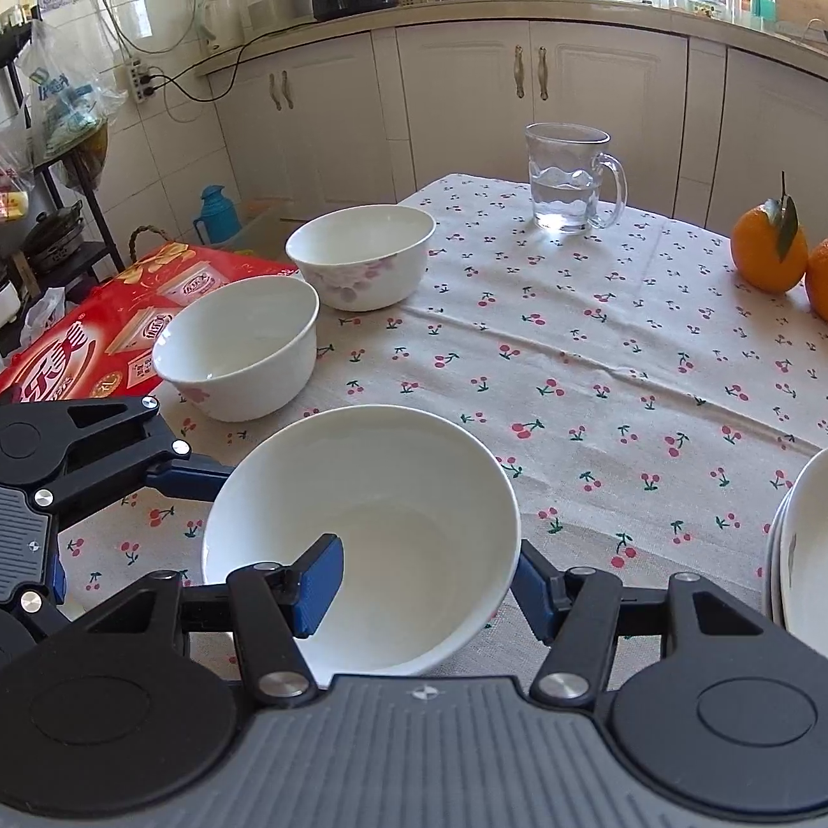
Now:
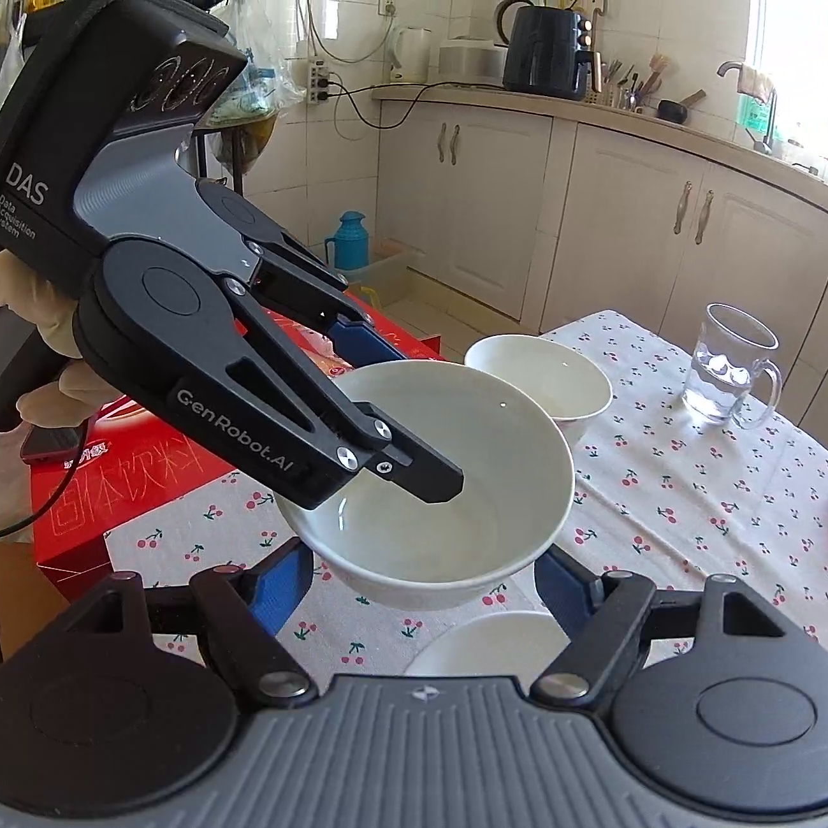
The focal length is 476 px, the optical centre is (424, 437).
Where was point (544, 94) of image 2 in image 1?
[356, 13]
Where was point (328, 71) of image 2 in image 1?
[147, 67]
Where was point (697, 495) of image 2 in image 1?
[565, 295]
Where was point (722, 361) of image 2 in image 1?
[556, 171]
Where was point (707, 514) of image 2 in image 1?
[580, 308]
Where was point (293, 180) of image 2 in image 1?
[146, 178]
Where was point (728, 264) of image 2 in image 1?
[580, 109]
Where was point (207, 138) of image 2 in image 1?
[51, 169]
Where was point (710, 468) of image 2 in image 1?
[575, 270]
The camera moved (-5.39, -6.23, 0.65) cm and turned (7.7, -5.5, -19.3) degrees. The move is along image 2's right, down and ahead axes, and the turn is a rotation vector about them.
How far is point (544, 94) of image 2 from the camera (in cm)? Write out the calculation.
Match in image 1: (356, 13)
Lens distortion: too large to triangulate
Depth ≈ 106.6 cm
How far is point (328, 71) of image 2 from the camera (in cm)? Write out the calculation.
Match in image 1: (147, 67)
Lens distortion: too large to triangulate
Depth ≈ 123.8 cm
